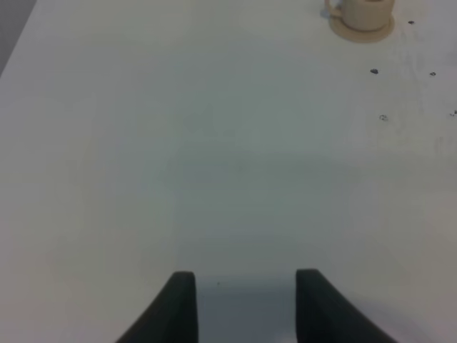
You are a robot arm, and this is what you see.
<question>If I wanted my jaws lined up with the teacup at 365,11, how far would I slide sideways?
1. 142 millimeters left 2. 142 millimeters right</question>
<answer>2</answer>
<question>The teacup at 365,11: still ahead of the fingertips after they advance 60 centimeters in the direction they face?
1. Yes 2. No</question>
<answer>2</answer>
